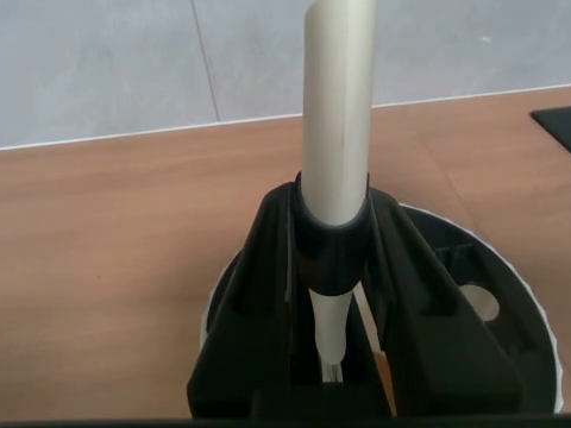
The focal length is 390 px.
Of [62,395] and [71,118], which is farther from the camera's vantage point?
[71,118]

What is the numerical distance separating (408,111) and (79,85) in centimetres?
53.7

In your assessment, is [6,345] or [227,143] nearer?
[6,345]

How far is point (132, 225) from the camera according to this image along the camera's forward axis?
19.20 inches

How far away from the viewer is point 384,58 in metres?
0.623

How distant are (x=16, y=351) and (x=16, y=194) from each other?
256 millimetres

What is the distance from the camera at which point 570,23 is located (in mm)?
618

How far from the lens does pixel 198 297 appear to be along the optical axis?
40.7 centimetres

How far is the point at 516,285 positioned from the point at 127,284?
0.380 metres

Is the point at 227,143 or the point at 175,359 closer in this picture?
the point at 175,359

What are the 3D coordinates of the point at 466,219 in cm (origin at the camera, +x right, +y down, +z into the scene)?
(23.2, 0.7, 47.7)

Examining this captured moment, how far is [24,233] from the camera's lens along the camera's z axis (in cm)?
48.4

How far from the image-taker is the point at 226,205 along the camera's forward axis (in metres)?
0.509

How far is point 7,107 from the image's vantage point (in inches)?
24.38

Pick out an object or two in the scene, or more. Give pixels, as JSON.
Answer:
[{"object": "cream-handled utensil", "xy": [337, 96]}]

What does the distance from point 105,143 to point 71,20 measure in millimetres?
176

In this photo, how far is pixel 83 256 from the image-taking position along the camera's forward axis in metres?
0.454

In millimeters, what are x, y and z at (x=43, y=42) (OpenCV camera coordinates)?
(-344, -245, 556)
